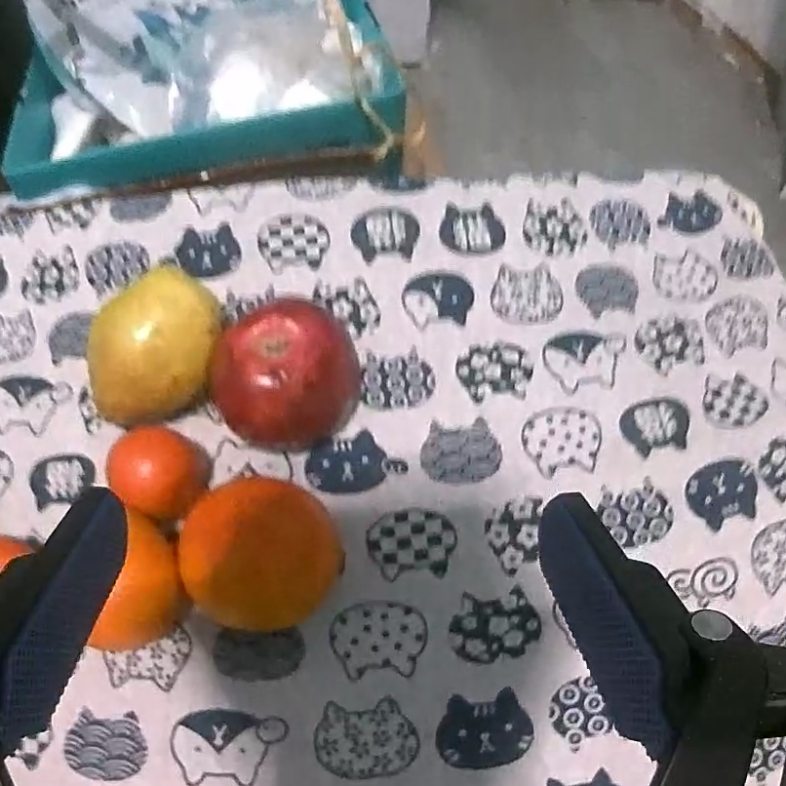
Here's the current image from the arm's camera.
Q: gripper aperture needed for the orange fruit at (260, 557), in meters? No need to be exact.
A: About 0.06 meters.
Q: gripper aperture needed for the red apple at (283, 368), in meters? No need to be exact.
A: About 0.07 meters.
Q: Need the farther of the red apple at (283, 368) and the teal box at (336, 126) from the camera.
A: The teal box.
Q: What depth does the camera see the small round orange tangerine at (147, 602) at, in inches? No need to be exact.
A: About 8 inches.
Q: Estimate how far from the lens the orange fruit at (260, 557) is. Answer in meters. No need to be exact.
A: About 0.21 meters.
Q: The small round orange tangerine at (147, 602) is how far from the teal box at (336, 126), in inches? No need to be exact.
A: About 15 inches.
